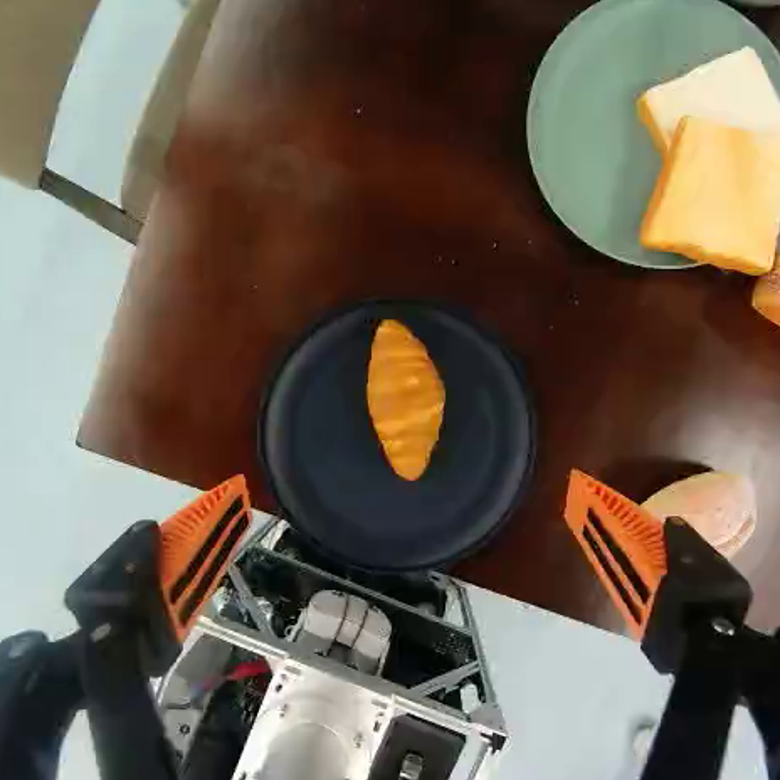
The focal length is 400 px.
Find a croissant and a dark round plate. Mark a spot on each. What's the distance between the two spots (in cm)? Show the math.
Croissant: at (404, 387), depth ≈ 33.2 cm
Dark round plate: at (382, 521), depth ≈ 38.4 cm
Offset in the image plane ≈ 12.8 cm
Depth offset = 38.4 - 33.2 = 5.2 cm
Straight-line distance = √(offset in the image plane² + depth offset²) = √(12.8² + 5.2²) = 13.8 cm
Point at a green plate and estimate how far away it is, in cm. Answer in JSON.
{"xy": [595, 160], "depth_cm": 36.9}
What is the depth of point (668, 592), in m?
0.112
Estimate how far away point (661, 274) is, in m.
0.378
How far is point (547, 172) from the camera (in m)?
0.365
